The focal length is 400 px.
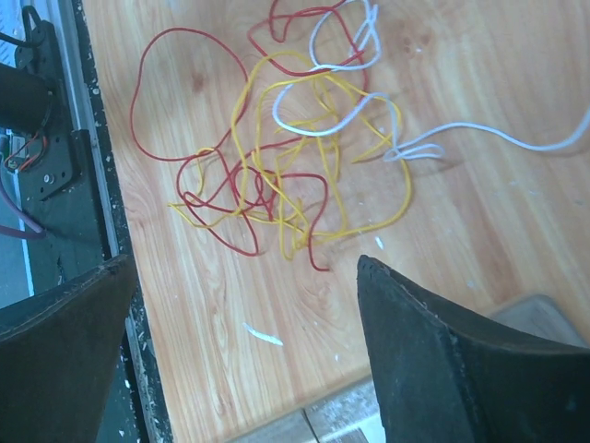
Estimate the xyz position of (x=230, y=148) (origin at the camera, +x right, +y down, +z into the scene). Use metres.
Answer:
(-0.051, -0.057, 0.305)

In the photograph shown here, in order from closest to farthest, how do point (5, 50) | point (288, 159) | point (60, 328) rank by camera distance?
point (60, 328) < point (288, 159) < point (5, 50)

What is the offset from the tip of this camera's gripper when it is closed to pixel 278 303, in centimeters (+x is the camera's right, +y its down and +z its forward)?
(0.9, 4.0, 13.1)

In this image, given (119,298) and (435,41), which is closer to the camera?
(119,298)

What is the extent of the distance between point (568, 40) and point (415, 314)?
200mm

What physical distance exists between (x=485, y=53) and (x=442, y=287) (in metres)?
0.133

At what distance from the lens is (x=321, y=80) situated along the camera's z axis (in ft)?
0.899

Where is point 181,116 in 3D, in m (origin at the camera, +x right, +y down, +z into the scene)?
(-0.098, -0.090, 0.330)

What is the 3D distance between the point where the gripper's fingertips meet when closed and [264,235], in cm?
13.9

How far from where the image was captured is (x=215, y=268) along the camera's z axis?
30.5cm

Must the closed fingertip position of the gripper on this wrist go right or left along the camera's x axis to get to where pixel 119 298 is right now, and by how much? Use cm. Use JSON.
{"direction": "left", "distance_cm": 3.9}

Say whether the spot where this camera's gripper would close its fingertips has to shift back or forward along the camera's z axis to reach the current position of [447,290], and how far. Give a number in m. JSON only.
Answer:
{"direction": "forward", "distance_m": 0.084}

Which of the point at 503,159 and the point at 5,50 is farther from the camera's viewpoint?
the point at 5,50

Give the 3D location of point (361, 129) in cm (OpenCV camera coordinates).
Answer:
(4.2, -5.9, 26.0)

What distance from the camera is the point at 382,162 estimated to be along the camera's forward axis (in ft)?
0.828

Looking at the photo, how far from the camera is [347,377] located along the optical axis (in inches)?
10.01

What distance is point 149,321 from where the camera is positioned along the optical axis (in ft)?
1.092

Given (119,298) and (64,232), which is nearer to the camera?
(119,298)

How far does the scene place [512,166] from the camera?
0.222 metres

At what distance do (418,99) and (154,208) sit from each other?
8.91 inches

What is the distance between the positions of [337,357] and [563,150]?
170 millimetres

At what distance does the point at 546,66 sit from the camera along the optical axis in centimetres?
21.8

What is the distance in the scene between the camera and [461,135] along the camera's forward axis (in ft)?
0.767

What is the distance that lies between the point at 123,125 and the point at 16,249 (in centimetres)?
21.1

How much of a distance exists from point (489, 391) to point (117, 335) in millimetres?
109

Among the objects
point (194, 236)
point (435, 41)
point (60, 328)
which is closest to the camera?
point (60, 328)

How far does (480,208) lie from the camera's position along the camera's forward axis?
0.227 m
